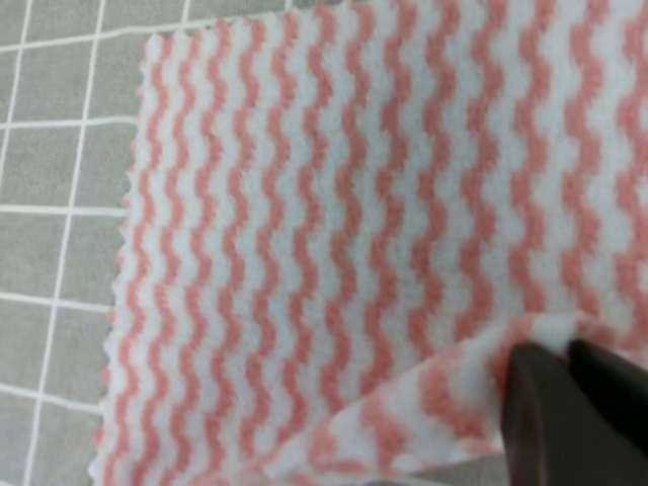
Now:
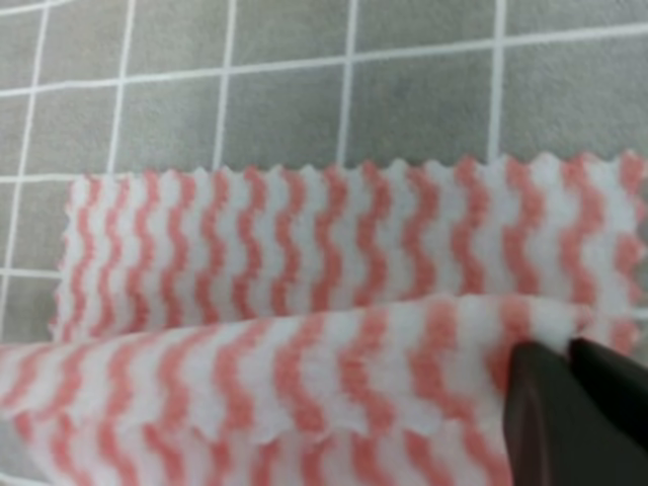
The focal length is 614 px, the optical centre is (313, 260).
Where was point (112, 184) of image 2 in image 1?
[185, 38]
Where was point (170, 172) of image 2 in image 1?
[242, 17]
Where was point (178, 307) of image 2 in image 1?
[249, 139]
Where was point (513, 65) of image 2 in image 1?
out of view
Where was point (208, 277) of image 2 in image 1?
[277, 111]
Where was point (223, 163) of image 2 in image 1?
[293, 6]
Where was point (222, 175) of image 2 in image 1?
[292, 15]
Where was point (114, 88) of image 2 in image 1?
out of view
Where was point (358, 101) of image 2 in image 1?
out of view
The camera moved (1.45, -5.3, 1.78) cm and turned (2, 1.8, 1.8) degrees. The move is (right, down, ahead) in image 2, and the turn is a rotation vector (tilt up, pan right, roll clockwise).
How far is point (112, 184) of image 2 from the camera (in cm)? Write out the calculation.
Same point in image 1: (185, 38)
Lens distortion: small
Corrected for the turn = (185, 38) rotated by (-2, -1.8, -1.8) degrees = (160, 65)
Shift in y = 65 − 184 = -119 px
Pixels from centre = 65 − 260 = -195 px
Depth = (focal length × move down − pixels from centre × move ahead) ÷ shift = (614 × (-5.3) − (-195) × 1.78) ÷ (-119) = (-3254.2 − (-347.1)) ÷ (-119) = -2907.1 ÷ (-119) = 24.4 cm
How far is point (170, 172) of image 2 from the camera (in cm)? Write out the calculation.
Same point in image 1: (242, 17)
Lens distortion: small
Corrected for the turn = (242, 17) rotated by (-2, -1.8, -1.8) degrees = (216, 43)
Shift in y = 43 − 172 = -129 px
Pixels from centre = 43 − 260 = -217 px
Depth = (focal length × move down − pixels from centre × move ahead) ÷ shift = (614 × (-5.3) − (-217) × 1.78) ÷ (-129) = (-3254.2 − (-386.26)) ÷ (-129) = -2867.94 ÷ (-129) = 22.2 cm
